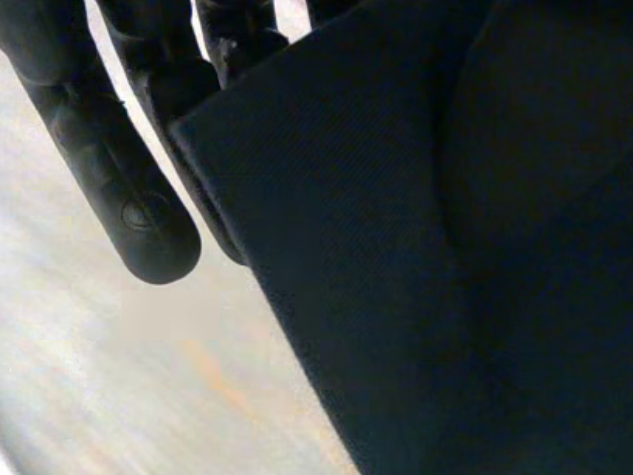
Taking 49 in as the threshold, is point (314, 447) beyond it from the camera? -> No
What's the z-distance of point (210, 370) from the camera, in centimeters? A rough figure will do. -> It's 58 cm away.
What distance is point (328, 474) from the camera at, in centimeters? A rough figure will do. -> Maybe 53 cm.
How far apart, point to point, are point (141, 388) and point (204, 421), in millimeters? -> 74 mm or so.
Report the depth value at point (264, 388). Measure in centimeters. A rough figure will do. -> Point (264, 388) sits about 57 cm away.
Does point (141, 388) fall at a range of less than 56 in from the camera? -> Yes
